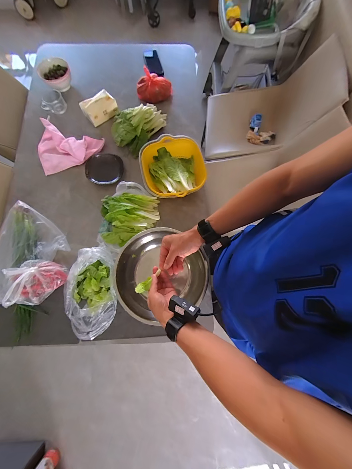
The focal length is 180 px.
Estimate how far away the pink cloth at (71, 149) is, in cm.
74.3
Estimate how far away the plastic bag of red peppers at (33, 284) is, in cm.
60.3
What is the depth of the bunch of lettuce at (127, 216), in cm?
66.8
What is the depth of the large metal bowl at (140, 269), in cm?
62.7
